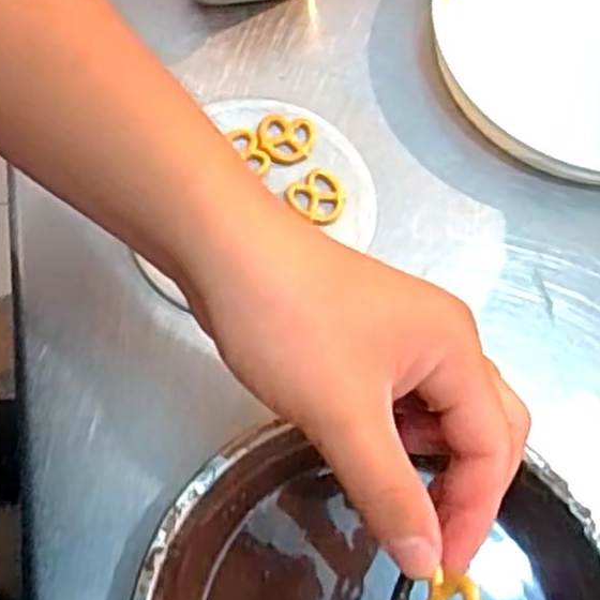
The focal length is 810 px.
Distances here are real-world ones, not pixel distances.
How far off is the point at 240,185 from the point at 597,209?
293 mm

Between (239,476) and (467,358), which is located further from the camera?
(239,476)

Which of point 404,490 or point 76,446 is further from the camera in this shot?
point 76,446

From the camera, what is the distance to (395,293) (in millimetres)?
238

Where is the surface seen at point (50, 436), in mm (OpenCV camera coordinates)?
(-128, 69, 421)

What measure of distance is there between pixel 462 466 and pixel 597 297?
0.800 ft

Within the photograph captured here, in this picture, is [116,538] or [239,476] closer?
[239,476]

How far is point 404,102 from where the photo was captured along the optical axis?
0.48m

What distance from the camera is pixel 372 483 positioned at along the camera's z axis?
231mm

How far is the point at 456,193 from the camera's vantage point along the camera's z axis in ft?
1.53

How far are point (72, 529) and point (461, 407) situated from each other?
0.25m

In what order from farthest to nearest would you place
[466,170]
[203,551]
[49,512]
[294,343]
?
[466,170]
[49,512]
[203,551]
[294,343]

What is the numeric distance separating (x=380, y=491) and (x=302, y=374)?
0.130 feet

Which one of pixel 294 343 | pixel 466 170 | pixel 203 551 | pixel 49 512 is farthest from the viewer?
pixel 466 170

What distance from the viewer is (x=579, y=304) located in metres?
0.45

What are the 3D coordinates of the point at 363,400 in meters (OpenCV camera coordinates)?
(0.018, 0.027, 0.226)

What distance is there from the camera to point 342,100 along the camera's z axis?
48.2 cm

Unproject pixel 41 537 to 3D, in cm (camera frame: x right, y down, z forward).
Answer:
(-12.8, 11.6, 41.0)

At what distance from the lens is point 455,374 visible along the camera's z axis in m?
0.24

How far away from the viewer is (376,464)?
0.23 metres

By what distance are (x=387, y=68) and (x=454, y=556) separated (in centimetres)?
32.8

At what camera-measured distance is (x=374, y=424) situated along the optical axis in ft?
0.74

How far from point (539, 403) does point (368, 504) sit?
0.741ft
